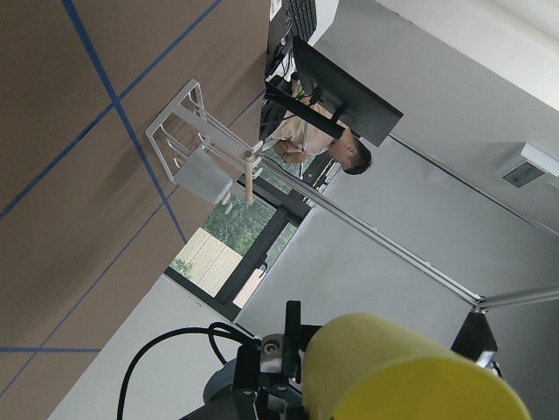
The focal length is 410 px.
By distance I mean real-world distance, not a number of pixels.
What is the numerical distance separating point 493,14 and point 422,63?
423 millimetres

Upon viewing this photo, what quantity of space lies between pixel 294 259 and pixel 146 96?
214.7cm

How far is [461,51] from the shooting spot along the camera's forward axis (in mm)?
2112

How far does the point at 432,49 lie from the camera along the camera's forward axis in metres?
2.194

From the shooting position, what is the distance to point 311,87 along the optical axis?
121.8cm

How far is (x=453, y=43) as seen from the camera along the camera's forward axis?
2121 millimetres

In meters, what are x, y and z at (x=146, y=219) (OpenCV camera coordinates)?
(-0.298, 0.015, 0.907)

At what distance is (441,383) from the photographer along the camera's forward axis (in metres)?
0.189

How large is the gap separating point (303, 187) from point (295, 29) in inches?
19.84

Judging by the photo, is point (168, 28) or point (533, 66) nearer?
point (168, 28)

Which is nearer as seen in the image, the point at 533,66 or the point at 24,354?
the point at 24,354

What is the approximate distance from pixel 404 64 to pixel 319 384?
2.503 meters

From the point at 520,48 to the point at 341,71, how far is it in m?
1.716

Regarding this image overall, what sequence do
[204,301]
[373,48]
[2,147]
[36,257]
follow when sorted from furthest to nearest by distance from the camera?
[204,301] > [373,48] > [36,257] > [2,147]

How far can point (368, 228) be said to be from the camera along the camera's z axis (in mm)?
1368

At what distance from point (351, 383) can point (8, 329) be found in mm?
712

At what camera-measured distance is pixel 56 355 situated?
915mm

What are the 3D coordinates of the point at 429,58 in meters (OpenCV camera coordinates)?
(0.828, -0.854, 2.251)

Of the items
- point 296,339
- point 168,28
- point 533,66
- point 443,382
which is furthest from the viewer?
point 533,66

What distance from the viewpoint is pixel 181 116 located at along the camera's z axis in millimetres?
697

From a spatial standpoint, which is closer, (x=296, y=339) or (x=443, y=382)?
(x=443, y=382)

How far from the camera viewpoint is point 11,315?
0.655 metres

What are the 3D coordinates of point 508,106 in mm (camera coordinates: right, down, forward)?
(1246, -577, 2208)
